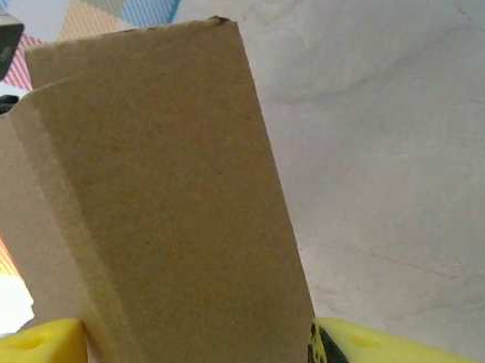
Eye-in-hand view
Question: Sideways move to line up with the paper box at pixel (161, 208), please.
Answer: Left: 7mm.

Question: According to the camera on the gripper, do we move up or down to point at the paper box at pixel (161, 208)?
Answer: Up.

